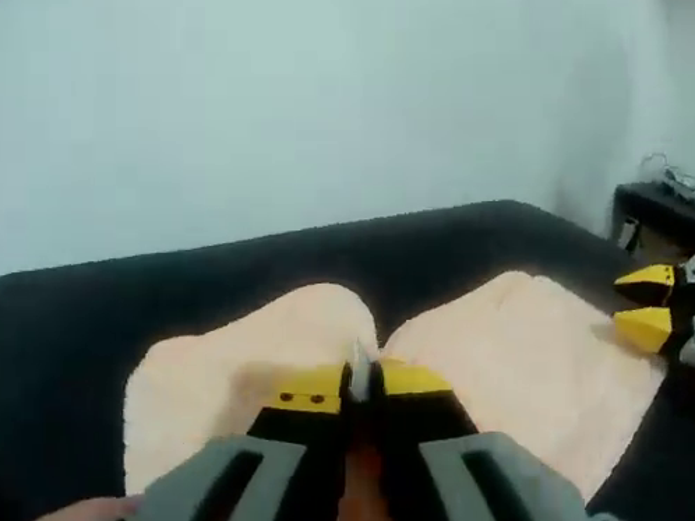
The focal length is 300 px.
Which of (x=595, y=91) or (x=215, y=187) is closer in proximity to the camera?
(x=215, y=187)

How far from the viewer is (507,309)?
191 millimetres

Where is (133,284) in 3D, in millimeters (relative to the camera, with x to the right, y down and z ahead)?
(-262, 36, 292)

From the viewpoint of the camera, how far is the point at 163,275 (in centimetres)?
31.3

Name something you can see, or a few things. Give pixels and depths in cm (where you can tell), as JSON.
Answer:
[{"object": "peach towel", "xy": [529, 356], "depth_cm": 15.8}, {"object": "pale wall", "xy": [334, 63], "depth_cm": 33.5}, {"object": "dark table", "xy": [194, 294], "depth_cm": 28.3}, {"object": "low dark shelf", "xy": [676, 210]}]

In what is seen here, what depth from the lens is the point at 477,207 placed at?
0.496m

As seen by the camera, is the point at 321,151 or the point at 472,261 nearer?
the point at 472,261

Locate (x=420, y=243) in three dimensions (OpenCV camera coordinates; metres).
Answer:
(0.095, -0.021, 0.375)

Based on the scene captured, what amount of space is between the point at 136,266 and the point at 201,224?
0.381 ft

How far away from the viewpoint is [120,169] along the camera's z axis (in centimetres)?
30.8

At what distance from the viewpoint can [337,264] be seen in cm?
33.4

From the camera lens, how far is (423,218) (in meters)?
0.452

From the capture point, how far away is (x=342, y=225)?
1.422 feet

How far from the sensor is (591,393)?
12.6cm

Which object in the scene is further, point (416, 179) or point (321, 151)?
point (416, 179)

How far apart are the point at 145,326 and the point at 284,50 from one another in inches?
14.14

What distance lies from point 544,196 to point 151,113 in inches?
31.07

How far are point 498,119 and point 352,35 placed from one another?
30.8 cm
